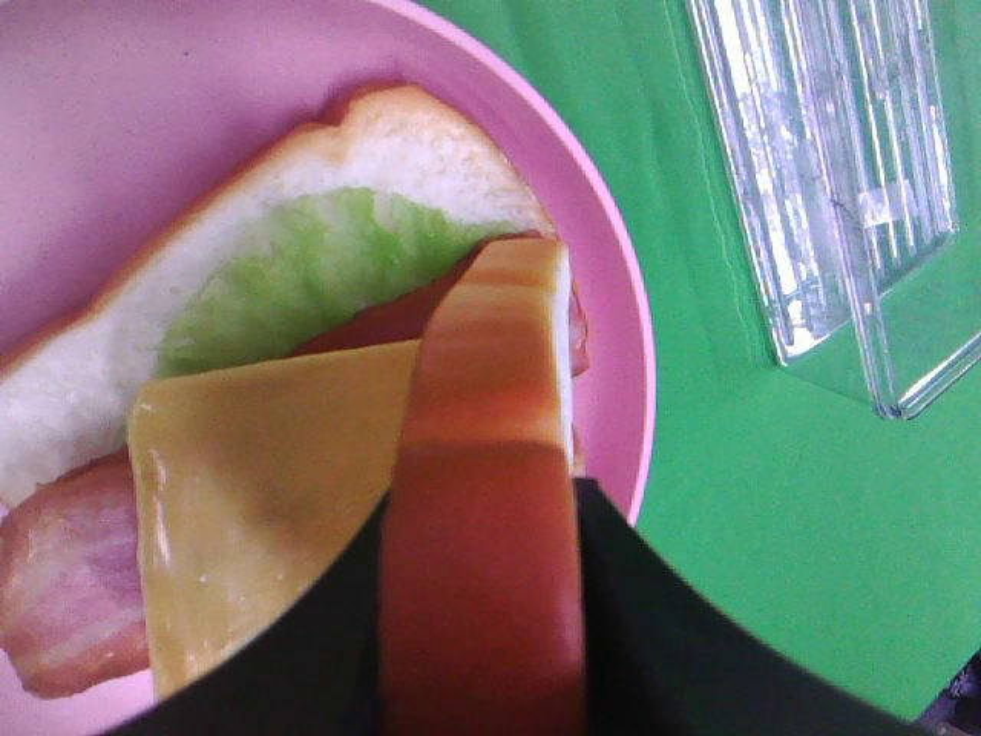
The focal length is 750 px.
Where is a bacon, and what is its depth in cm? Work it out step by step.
Location: (72, 632)
Edge pixels: (59, 479), (77, 692)
Size in the image = √((77 - 59)² + (692 - 479)²) = 214 px
Physical size ≈ 4.1 cm
Distance = focal length × physical size / size in the image = 750 × 4.1 / 214 = 14.4 cm
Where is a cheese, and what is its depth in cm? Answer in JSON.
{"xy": [264, 460], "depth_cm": 12.9}
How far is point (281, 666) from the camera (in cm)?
7.0
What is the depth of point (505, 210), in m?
0.188
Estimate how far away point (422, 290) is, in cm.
17.7
